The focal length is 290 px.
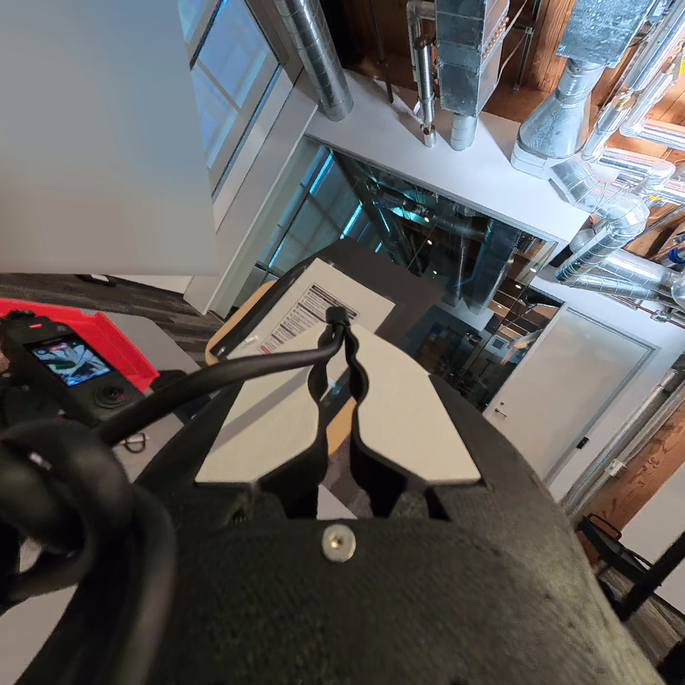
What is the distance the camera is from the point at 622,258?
2.635 m

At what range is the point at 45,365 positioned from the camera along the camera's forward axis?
224 mm

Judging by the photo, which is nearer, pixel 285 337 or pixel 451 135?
pixel 285 337

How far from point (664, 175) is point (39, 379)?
3037mm

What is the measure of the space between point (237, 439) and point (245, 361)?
0.022 m

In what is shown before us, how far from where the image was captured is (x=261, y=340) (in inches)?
22.68

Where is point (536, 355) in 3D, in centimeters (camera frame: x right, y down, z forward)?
(238.3, 16.4, 352.5)

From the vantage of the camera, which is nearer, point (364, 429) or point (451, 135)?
point (364, 429)

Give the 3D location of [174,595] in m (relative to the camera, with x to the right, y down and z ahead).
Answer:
(-0.026, 0.039, 0.044)

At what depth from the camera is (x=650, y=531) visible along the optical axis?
340.4 cm

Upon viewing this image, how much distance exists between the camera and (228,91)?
279.4cm

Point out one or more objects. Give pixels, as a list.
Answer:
- black usb-c cable (229, 374)

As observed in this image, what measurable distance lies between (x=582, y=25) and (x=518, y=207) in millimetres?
1171

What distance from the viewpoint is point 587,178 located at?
2.119 metres

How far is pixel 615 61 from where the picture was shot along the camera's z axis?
1472 mm

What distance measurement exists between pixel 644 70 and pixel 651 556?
4.808 meters

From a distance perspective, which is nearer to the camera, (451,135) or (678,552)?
(678,552)

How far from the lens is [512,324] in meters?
3.657
